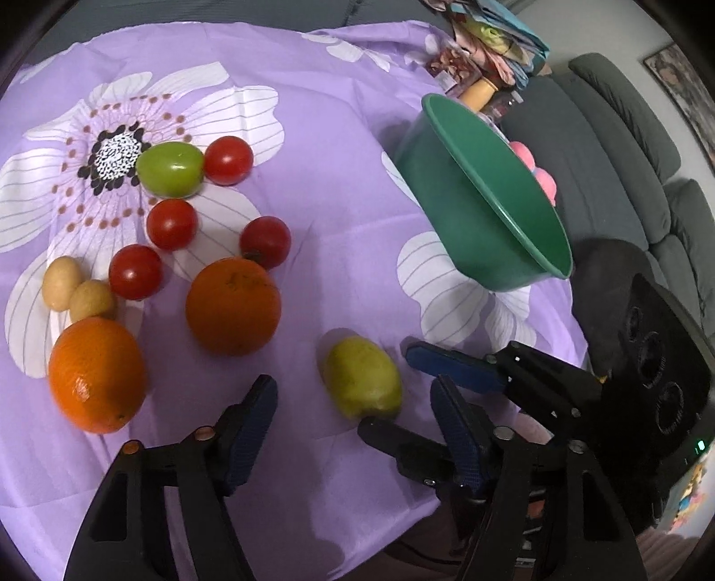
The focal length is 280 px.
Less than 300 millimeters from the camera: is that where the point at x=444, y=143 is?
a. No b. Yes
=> b
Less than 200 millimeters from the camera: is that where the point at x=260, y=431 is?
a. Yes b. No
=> a
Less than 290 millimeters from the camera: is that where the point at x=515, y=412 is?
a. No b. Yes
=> b
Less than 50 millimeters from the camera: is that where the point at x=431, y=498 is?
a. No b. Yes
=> a
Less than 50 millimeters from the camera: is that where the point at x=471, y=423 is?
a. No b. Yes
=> a
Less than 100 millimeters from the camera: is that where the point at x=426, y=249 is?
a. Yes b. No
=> b
